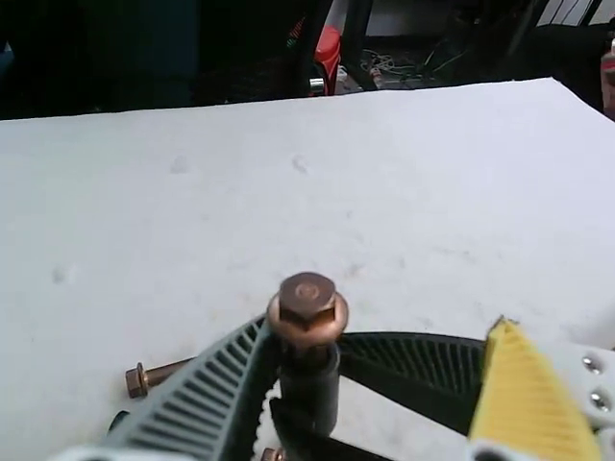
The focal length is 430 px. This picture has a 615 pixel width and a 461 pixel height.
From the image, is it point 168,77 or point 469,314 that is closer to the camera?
point 469,314

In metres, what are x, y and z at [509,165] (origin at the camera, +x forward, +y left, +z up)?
(0.440, -0.203, 0.068)

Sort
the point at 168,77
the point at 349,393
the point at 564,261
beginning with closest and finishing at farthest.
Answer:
the point at 349,393, the point at 564,261, the point at 168,77

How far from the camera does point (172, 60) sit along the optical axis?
23.15 inches

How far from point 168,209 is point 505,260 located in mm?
277

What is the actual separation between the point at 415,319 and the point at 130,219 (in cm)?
23.4

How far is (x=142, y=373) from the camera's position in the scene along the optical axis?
0.845 feet

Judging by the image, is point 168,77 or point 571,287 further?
point 168,77

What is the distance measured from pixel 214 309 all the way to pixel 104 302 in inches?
2.92

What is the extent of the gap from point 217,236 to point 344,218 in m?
0.107

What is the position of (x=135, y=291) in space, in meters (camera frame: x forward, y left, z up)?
(0.300, 0.120, -0.040)

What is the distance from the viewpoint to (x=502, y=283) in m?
0.330

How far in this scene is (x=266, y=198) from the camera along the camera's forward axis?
38.0 centimetres

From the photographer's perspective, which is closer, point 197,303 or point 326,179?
point 197,303

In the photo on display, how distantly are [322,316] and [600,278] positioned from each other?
32.6cm

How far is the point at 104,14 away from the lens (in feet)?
1.737

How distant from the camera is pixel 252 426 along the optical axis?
0.306 feet

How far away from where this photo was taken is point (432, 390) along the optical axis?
12.2 centimetres

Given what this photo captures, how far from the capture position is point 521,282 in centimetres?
33.3

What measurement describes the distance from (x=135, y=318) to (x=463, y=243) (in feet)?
0.844

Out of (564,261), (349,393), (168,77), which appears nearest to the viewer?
(349,393)

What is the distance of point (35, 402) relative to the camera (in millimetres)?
247

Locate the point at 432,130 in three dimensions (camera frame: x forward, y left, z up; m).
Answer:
(0.476, -0.136, 0.113)
